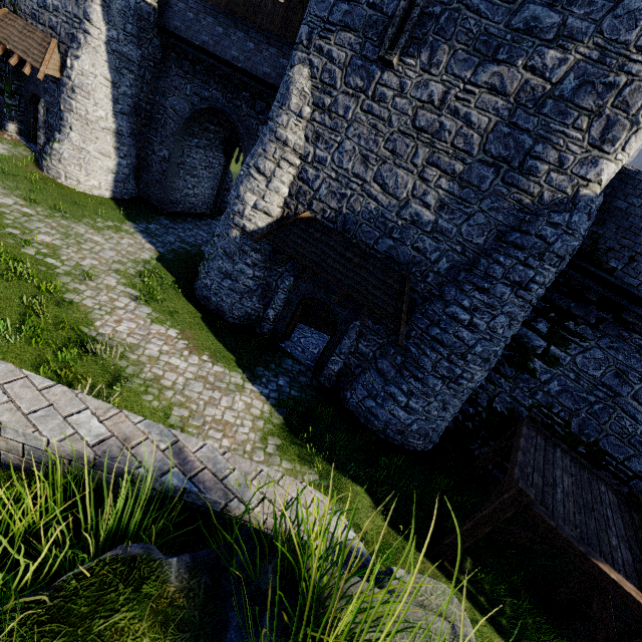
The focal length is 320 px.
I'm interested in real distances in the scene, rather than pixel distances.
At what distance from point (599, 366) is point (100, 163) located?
23.0m

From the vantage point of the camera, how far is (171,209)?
1956 centimetres

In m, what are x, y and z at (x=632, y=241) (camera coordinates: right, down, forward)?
(8.45, -2.16, 8.71)

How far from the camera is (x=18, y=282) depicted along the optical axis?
10062 mm

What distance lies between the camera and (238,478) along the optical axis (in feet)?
9.64

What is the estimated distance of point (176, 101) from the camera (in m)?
16.8

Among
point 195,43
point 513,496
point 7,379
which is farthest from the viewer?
point 195,43

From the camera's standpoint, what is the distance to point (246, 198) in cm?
1169

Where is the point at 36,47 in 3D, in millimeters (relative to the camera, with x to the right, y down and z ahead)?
(-13282, -12767, 14992)

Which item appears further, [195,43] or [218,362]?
[195,43]

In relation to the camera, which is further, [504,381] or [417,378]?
[504,381]

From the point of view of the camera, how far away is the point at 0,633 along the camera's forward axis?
1.51 meters

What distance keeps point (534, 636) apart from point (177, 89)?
80.6 ft

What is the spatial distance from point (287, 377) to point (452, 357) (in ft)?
19.1

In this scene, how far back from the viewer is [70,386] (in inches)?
319

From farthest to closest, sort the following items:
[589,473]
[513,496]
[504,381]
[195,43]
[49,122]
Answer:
[49,122], [195,43], [504,381], [589,473], [513,496]

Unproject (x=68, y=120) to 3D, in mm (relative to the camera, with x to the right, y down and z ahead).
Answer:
(-12065, -9571, 15352)

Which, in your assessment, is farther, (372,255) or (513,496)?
(372,255)

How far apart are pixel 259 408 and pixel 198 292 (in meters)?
6.18

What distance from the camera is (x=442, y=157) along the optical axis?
912 cm

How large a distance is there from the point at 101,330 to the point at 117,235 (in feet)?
22.8

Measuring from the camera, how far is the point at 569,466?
874cm

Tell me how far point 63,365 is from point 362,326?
891 cm
